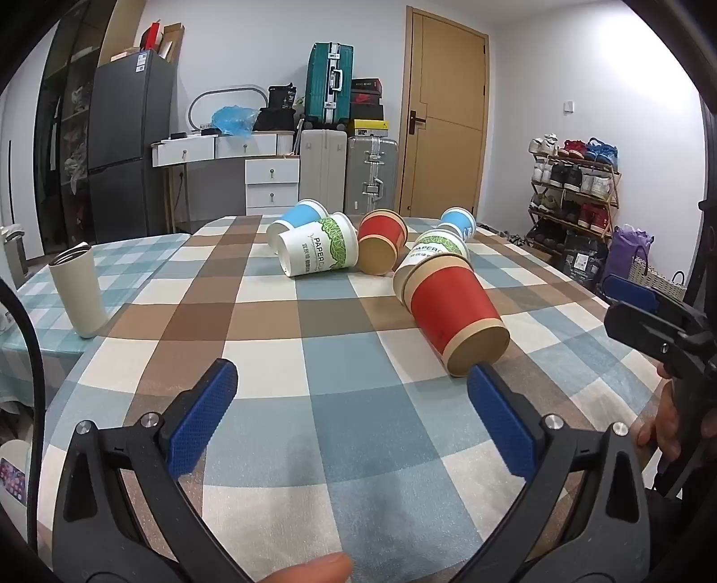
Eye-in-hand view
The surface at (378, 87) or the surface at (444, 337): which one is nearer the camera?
The surface at (444, 337).

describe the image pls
A gripper with blue pads faces a table with several paper cups lying on it, with suitcases, a fridge, a wooden door and a shoe rack in the background.

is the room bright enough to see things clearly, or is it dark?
The room is brightly and fairly evenly lit, so things are easy to see.

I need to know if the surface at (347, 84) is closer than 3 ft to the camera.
No.

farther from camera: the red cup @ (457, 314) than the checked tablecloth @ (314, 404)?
Yes.

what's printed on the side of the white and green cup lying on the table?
It has the word PAPER and a green leafy design printed on it.

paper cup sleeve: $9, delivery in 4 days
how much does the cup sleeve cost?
The cup sleeve costs $9.

